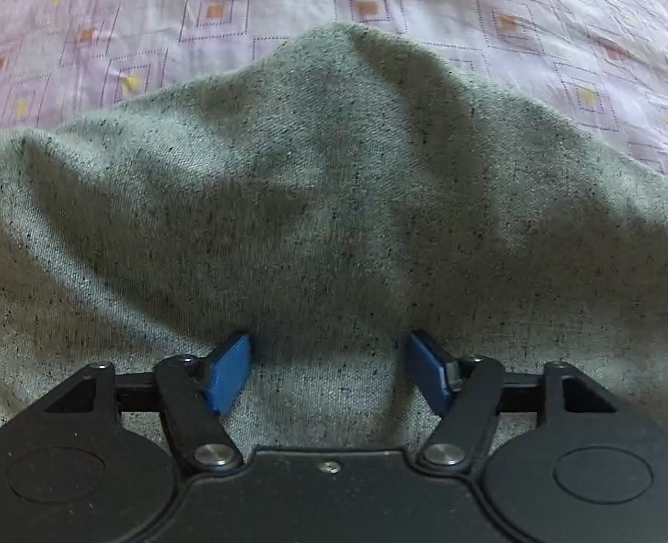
What depth would a depth sensor at the camera report for the point at 172,43? Measure in cm. No need to be exact. Number only. Answer: 16
Okay, the point at 419,95 versus the point at 596,116: which one's closer to the camera? Answer: point at 419,95
For this image, determine the depth of the point at 107,83. Measure in cm. No need to be exact. Number only. Answer: 16
I want to know how far the point at 104,3 is from the camera. Measure in cm. No need to be exact. Number only. Answer: 17
How far back from the lens is the point at 326,431? Measure in cm. No need to be exact. Number only. Answer: 15
Under 35 cm from the camera, the point at 432,300? Answer: Yes
